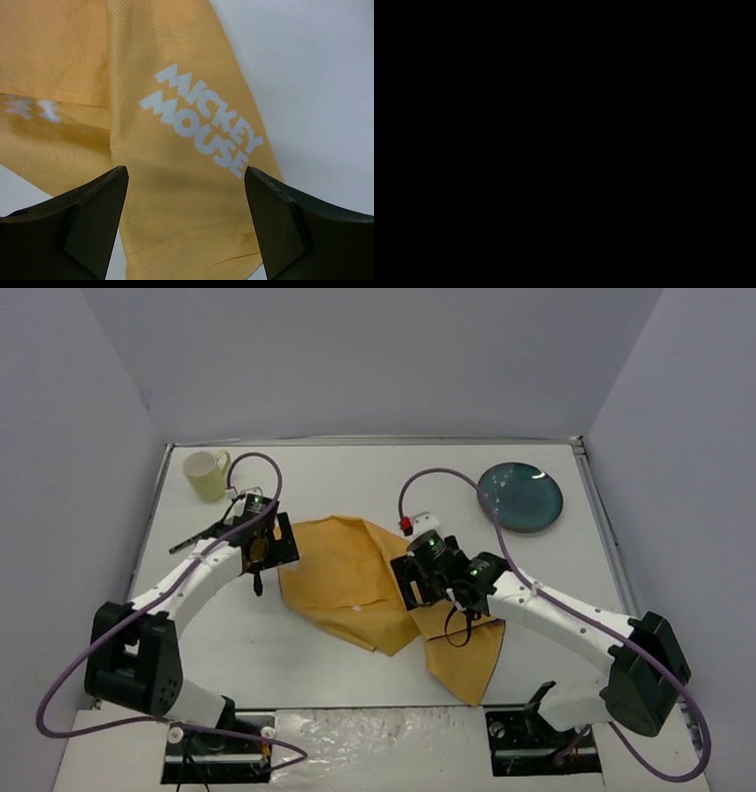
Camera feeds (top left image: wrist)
(1) Find the distance between the cloth at (176, 193) and the camera. Tell me briefly.
Solution: About 0.21 m.
(2) Distance of the spot at (80, 266) from the lens? Answer in a sentence.
Solution: It's 0.09 m away.
(3) Find the distance between the spot at (327, 200) and the camera. Answer in a sentence.
Solution: It's roughly 0.27 m from the lens.
(4) How far back from the lens is the spot at (151, 187)? Answer in a sentence.
Solution: It's roughly 0.20 m from the lens.
(5) farther from camera: the spot at (348, 153) than the spot at (209, 134)? Write 1 for yes and 0 for no.
Solution: 1
(6) Find the depth of the spot at (176, 145). Tell me briefly.
Solution: Maybe 0.20 m.
(7) Range to the spot at (327, 143)? Answer in a sentence.
Solution: It's 0.26 m away.
